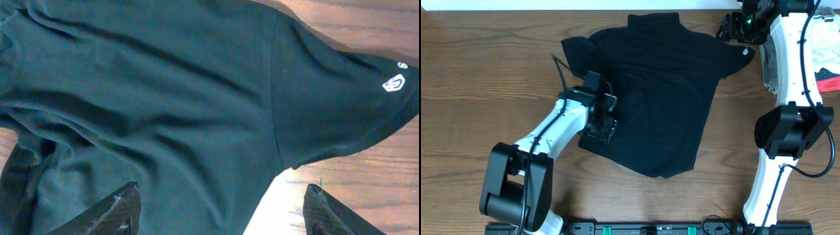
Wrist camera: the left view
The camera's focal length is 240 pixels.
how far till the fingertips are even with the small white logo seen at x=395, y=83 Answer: To be level with the small white logo seen at x=395, y=83, the gripper must still advance 155 mm.
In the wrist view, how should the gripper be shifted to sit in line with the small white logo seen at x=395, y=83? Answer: The gripper is lined up with the small white logo seen at x=395, y=83 once it moves 167 mm right and 0 mm up.
